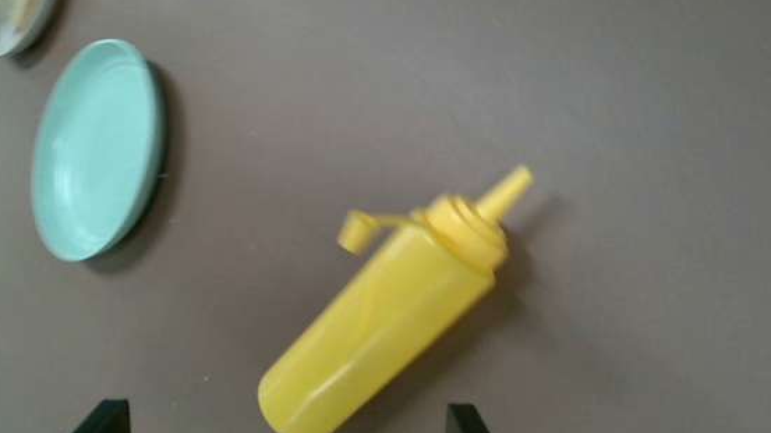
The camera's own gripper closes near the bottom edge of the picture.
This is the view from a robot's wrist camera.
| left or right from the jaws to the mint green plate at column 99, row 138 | left |
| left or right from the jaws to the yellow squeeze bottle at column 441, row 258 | right |
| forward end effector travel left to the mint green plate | 0.351 m |
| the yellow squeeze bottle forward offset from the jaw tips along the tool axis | 0.076 m |
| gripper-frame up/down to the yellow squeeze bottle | 0.033 m up |
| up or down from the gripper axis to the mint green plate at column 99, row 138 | up |
